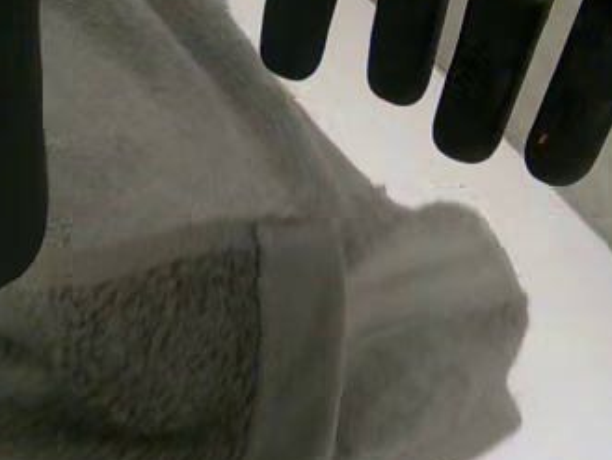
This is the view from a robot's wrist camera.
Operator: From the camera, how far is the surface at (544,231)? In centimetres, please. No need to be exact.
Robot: 57 cm
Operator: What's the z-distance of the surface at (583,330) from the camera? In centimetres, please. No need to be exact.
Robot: 52 cm
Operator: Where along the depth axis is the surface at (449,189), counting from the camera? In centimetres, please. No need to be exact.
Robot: 54 cm
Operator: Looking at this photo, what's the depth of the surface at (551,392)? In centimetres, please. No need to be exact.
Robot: 47 cm
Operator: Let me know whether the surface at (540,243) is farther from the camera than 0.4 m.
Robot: Yep
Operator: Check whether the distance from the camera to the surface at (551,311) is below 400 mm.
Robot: Nope
